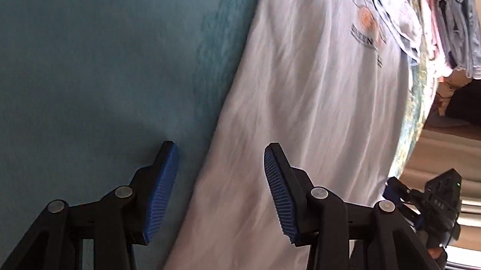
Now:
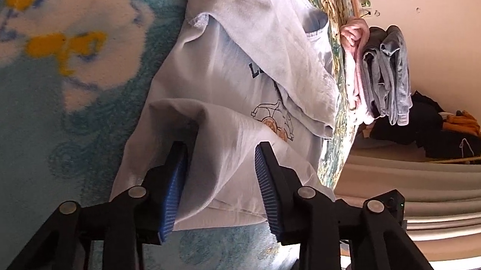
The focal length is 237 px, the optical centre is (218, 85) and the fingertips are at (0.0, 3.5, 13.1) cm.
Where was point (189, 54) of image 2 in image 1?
out of view
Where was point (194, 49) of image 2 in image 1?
out of view
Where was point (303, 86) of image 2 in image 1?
out of view
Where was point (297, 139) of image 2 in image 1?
[389, 47]
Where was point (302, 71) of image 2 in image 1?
out of view
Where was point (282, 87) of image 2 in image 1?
out of view
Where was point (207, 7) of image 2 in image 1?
out of view
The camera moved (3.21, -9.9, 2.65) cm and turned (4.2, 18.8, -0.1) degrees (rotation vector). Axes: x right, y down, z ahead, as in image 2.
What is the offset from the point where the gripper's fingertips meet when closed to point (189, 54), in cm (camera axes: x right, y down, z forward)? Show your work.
Match in image 1: out of view, so can't triangulate
Depth by eye ≈ 15.1 cm
Right of the camera = (x − centre x) × depth / focal length = (189 − 218) × 15.1 / 237 = -1.8 cm
Down from the camera = (y − centre y) × depth / focal length = (54 − 85) × 15.1 / 237 = -2.0 cm
From the fingertips = (right, down, depth) − fingertips = (-1.8, -2.0, 15.1) − (0.0, 3.5, 13.1) = (-1.8, -5.5, 2.0) cm
Would the fingertips close on that exact spot? no
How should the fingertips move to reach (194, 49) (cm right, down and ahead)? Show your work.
Match in image 1: out of view, so can't triangulate
Depth by eye ≈ 15.4 cm
Right of the camera = (x − centre x) × depth / focal length = (194 − 218) × 15.4 / 237 = -1.6 cm
Down from the camera = (y − centre y) × depth / focal length = (49 − 85) × 15.4 / 237 = -2.3 cm
From the fingertips = (right, down, depth) − fingertips = (-1.6, -2.3, 15.4) − (0.0, 3.5, 13.1) = (-1.6, -5.8, 2.3) cm
Would the fingertips close on that exact spot? no
